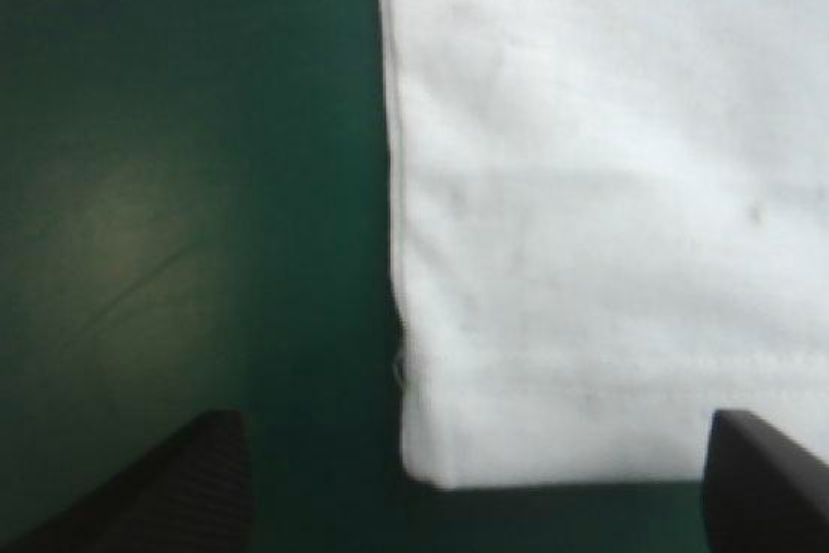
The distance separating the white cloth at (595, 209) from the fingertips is five centimetres.
